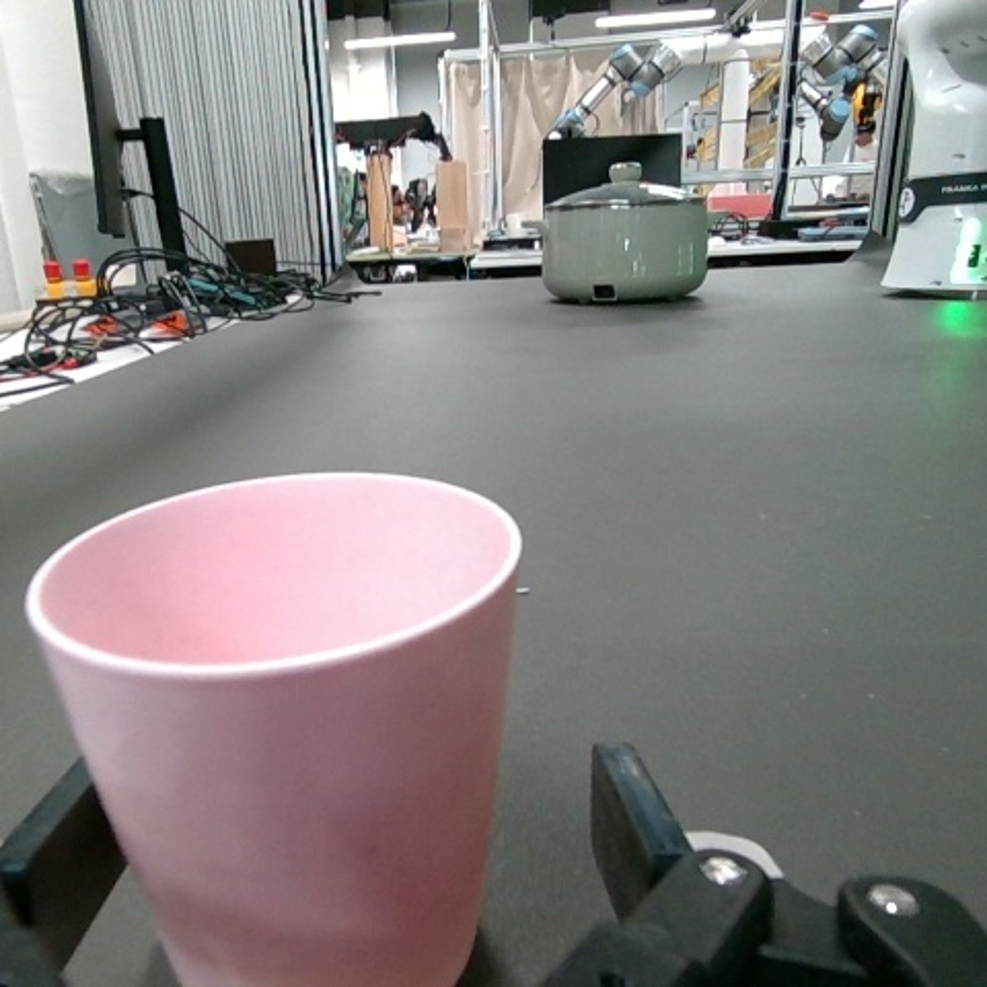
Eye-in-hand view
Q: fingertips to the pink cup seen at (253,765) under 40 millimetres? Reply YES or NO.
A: NO.
